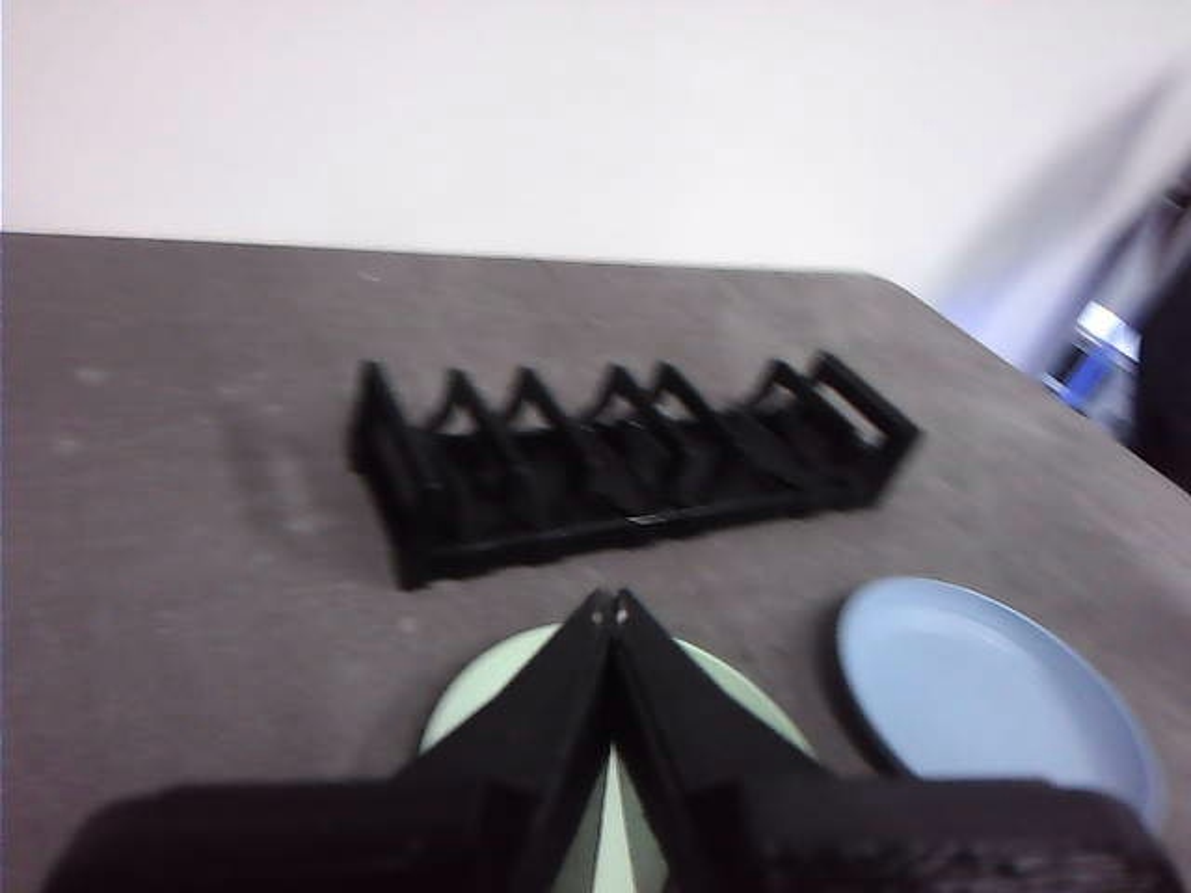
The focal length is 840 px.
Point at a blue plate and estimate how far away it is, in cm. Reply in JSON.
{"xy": [970, 693], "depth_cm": 54.2}
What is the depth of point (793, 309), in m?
0.97
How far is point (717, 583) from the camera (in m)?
0.56
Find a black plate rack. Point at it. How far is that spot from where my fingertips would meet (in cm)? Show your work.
Where the fingertips would meet: at (609, 618), depth ≈ 13.3 cm
Black plate rack: at (514, 488), depth ≈ 47.4 cm
Ahead = object depth - fingertip depth = 47.4 - 13.3 = 34.1 cm
Right of the fingertips ≈ -5.4 cm
Down from the fingertips ≈ -0.4 cm
Straight-line distance = sqrt(ahead^2 + right^2 + down^2) = sqrt(34.1^2 + (-5.4)^2 + (-0.4)^2) = 34.5 cm
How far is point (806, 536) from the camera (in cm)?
62.7
